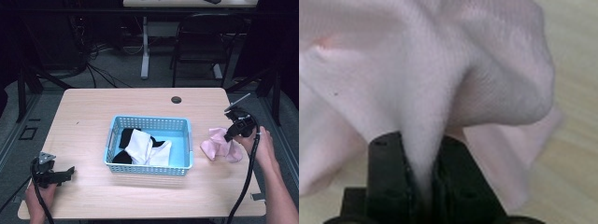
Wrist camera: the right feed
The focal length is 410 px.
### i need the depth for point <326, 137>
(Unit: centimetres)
17.1 cm.

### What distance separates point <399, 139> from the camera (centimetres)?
10.7 cm, roughly.

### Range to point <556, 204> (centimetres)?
Roughly 21.2 cm from the viewpoint.

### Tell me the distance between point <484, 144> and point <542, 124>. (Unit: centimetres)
Best guess: 3.2 cm.

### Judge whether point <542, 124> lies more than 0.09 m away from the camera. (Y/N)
Y

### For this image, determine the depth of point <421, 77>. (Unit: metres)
Around 0.093 m.

